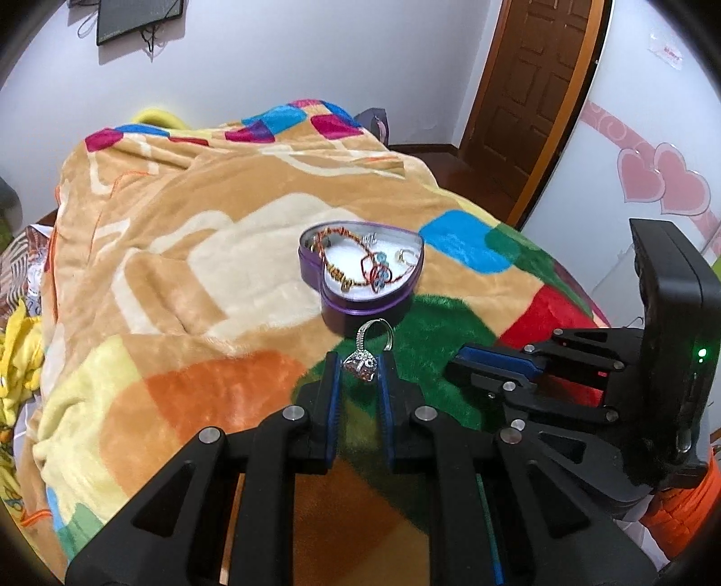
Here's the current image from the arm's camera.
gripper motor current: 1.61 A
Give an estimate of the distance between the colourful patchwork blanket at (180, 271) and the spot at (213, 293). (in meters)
0.043
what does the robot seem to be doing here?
it looks like it's moving a ring into or out of the jewellery container.
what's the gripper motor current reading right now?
the gripper motor current is 1.61 A.
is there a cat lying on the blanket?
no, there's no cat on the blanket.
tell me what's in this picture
a black gripper holds a sparkly ring near a purple container of jewellery on a colourful blanket, with another black gripper on the right and a brown door in the background.
